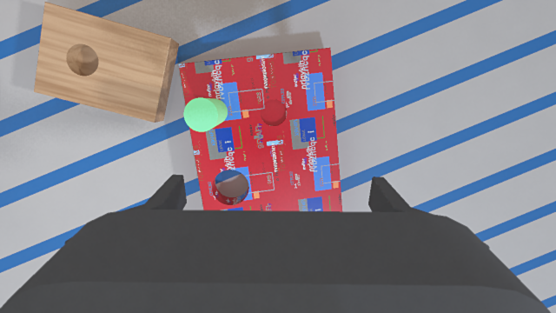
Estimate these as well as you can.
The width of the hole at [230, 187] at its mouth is 2.8 centimetres.
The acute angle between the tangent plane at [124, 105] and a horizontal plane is 0°.
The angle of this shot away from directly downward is 12°.
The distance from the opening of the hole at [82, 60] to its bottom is 1.2 centimetres.
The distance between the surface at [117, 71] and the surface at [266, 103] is 10.3 centimetres.
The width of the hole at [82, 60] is 2.0 centimetres.
